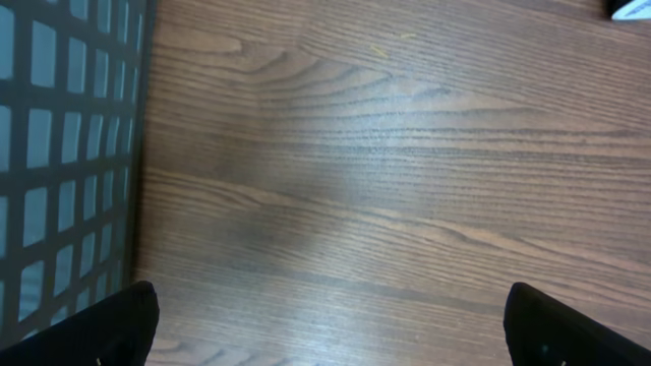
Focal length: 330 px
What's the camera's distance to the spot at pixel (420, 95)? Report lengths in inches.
about 11.6 in
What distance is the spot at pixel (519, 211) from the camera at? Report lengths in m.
about 0.315 m
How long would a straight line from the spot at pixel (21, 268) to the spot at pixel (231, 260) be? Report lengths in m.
about 0.168 m
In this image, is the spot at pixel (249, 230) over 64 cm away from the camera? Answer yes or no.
no
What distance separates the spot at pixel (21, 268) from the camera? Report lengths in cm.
about 15.1 cm
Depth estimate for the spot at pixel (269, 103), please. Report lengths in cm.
about 28.9 cm
